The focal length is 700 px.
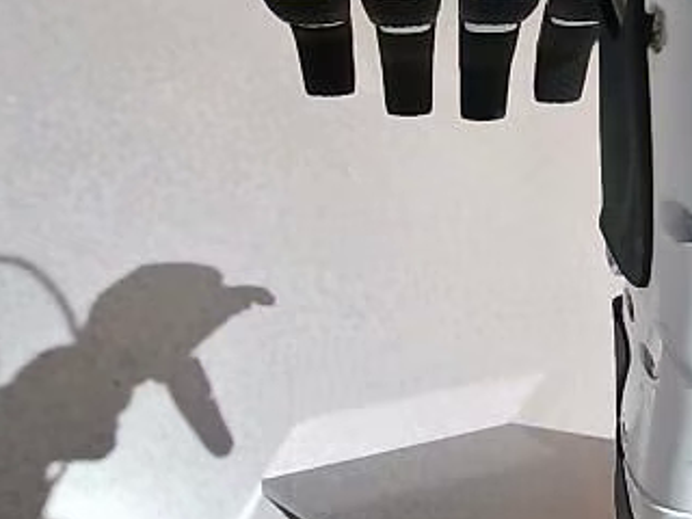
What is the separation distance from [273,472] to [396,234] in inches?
9.94

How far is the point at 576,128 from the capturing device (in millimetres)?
861

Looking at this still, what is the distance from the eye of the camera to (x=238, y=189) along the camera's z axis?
70.0cm

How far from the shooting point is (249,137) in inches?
28.28

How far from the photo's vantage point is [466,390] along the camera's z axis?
28.09 inches

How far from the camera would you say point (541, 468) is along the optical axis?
0.52 metres

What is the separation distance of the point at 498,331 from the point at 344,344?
17.0 centimetres

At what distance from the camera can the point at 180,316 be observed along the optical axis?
2.131 feet

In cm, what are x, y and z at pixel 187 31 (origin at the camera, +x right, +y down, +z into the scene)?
(-16.4, -23.7, 72.9)

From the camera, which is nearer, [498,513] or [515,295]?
[498,513]

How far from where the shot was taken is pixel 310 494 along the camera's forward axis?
56.6 centimetres

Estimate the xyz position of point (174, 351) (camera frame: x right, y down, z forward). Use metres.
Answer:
(-0.142, 0.074, 0.639)

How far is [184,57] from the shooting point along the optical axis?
0.72 meters

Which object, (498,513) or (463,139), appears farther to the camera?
(463,139)

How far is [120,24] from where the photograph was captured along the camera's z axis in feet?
2.32

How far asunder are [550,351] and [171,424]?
0.38m

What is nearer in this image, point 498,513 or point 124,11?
point 498,513

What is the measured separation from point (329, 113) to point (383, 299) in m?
0.21

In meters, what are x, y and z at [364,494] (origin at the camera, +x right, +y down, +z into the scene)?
(0.016, 0.165, 0.533)

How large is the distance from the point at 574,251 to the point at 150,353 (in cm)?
46.9

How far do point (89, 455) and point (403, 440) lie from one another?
26.2 centimetres
